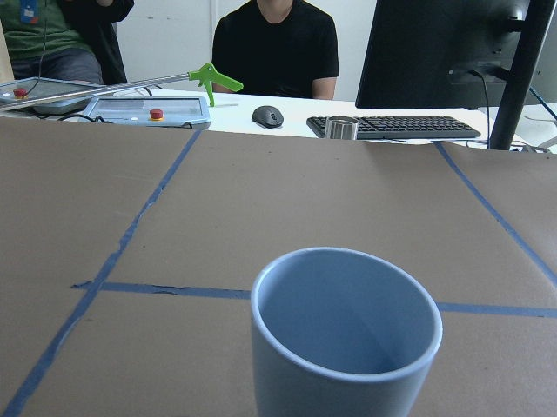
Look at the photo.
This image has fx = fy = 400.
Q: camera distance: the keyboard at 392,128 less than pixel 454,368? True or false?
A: false
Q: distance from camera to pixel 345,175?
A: 55.1 cm
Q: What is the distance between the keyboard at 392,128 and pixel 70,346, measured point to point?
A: 92.8 cm
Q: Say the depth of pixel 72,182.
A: 47.9 cm
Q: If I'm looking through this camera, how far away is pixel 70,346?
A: 26.9 cm
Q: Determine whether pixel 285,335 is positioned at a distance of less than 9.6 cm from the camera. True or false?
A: false
